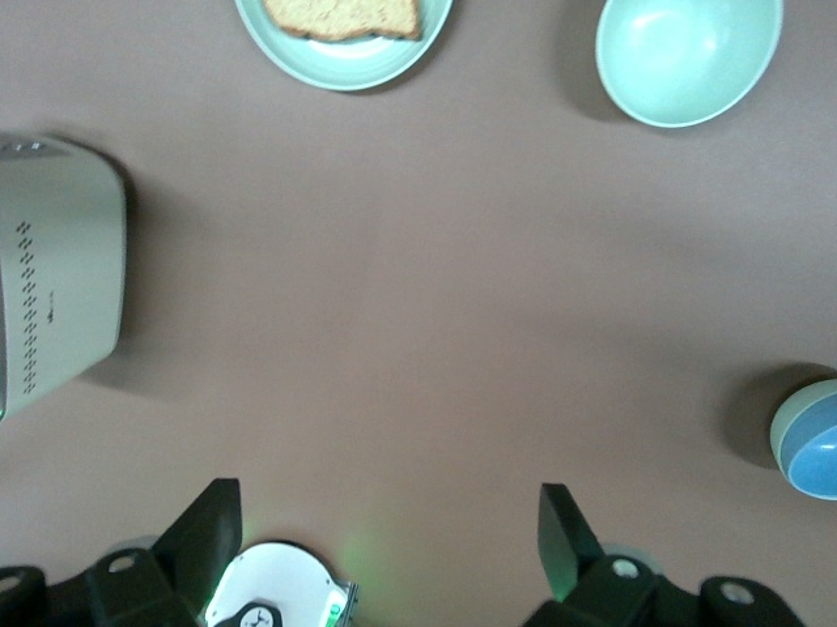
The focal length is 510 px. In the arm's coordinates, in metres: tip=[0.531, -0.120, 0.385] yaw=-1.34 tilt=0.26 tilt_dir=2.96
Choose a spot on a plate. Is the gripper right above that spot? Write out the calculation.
Plate: at (364, 62)
Going straight down, the gripper lands at: (451, 259)
Error right in the image: about -0.081 m
Error up in the image: about 0.189 m
Image right, in the arm's axes = (cos(yaw), sin(yaw)) = (cos(-1.34), sin(-1.34)) = (0.229, -0.973)
Image up, in the arm's axes = (-sin(yaw), cos(yaw)) = (0.973, 0.229)
Move = error right * image right + error up * image up = -0.081 * (0.229, -0.973) + 0.189 * (0.973, 0.229) = (0.165, 0.122) m
Target = tip + move = (0.531, -0.120) + (0.165, 0.122) = (0.696, 0.002) m
Distance to move = sqrt(0.165^2 + 0.122^2) = 0.205 m
Lined up (within 0.02 m)? 0.205 >= 0.02, so no
